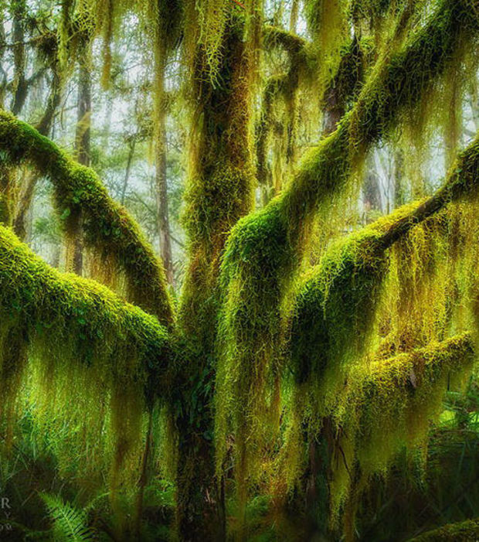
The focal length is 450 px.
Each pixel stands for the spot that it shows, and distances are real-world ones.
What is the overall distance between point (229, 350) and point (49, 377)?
3.15ft

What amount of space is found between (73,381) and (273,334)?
1.11 meters

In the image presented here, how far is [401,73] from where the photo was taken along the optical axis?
2105 millimetres

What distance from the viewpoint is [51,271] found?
2.31 meters

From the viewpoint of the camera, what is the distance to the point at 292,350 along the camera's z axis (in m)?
2.63

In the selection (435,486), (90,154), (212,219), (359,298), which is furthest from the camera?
(90,154)

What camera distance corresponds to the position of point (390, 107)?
2.13 metres

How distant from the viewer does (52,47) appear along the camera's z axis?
414 cm

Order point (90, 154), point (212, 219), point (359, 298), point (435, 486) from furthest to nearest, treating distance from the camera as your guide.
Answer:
1. point (90, 154)
2. point (435, 486)
3. point (212, 219)
4. point (359, 298)

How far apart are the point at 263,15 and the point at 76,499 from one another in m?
3.92

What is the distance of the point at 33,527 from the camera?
11.7ft

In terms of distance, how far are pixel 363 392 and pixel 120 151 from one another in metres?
13.9

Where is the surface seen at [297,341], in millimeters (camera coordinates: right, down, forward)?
(344, 414, 2645)

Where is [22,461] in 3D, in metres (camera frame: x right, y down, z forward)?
(-1.88, 1.65, 3.89)

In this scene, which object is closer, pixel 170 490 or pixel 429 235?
pixel 429 235

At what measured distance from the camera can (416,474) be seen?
3.90m

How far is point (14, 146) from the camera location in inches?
123

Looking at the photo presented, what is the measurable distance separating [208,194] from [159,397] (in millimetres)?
1411

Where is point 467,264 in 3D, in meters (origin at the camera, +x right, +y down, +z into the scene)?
(1.22, -0.04, 2.39)

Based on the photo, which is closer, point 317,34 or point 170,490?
point 317,34

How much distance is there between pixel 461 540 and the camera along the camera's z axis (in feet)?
7.74

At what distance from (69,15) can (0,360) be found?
262 centimetres
